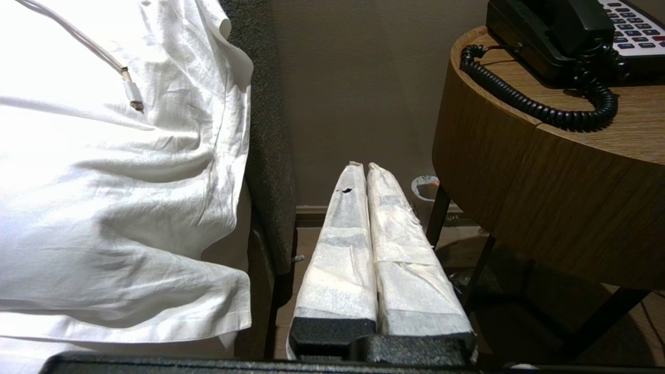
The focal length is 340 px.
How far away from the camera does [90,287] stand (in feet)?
0.70

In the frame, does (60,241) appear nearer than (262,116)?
Yes

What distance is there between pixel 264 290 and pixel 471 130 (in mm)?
479

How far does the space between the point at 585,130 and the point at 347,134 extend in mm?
551

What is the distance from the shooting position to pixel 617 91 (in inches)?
14.40

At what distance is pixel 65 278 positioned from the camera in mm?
208

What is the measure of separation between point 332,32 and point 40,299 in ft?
1.97

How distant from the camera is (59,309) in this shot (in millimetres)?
212

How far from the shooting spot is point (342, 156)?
0.86 m

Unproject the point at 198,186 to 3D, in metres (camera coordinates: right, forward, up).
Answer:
(-0.126, 0.312, 0.005)

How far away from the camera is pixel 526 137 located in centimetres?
32.2

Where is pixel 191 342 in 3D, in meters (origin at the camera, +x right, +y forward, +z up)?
(-0.117, 0.274, -0.122)

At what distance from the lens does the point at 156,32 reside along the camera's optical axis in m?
0.34

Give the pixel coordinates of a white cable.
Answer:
(130, 91)

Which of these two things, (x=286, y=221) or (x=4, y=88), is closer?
(x=4, y=88)

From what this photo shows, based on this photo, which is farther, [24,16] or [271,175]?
[271,175]

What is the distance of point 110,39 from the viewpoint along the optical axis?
0.31 metres

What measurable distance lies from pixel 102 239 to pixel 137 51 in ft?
0.63
